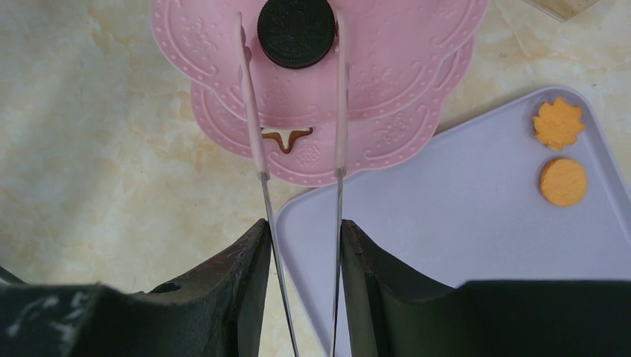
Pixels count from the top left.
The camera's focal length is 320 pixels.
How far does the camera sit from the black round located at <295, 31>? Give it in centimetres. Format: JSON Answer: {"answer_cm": 18.7}
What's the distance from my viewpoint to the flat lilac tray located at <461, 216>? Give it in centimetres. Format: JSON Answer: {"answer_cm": 30.0}
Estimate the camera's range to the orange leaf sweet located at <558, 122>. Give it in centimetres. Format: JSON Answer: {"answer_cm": 27.9}
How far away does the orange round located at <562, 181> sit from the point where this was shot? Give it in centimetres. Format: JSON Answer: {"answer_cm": 28.8}
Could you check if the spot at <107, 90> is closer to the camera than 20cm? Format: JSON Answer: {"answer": false}
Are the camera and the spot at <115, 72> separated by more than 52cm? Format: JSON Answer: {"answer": false}
